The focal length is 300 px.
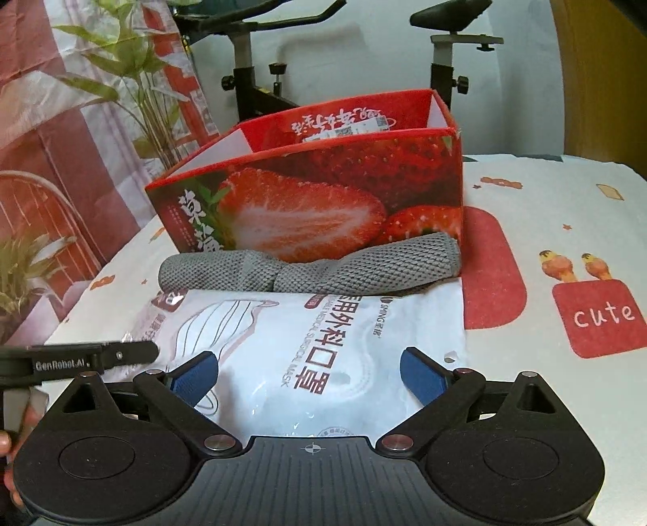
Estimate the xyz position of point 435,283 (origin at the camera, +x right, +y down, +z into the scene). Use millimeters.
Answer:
(93, 0, 210)

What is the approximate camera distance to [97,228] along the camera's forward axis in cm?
47.7

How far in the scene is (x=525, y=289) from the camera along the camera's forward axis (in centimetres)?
20.6

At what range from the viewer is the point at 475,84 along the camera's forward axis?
0.786m

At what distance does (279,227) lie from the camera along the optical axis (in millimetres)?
266

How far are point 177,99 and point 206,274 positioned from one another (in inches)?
25.00

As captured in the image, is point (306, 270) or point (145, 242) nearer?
point (306, 270)

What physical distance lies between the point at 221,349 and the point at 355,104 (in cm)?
36.1

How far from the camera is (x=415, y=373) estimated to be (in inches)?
4.55

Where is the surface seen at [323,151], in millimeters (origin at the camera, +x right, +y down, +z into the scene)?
(10, -95, 203)

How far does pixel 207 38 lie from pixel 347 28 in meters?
0.592

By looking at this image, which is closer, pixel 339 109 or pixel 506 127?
pixel 339 109

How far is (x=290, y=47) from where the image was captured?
0.885 m

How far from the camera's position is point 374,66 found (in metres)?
0.861

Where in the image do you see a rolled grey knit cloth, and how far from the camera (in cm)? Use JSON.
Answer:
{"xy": [311, 269], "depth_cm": 25.5}

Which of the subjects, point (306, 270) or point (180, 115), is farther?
point (180, 115)

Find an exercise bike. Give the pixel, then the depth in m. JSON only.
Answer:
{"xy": [251, 81], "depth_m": 0.772}

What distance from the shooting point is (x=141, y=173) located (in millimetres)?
571

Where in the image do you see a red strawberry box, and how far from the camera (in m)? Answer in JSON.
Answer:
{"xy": [324, 202], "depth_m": 0.234}

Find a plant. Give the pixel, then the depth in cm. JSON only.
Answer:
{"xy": [134, 81], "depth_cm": 49.4}

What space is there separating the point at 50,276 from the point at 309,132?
0.500m
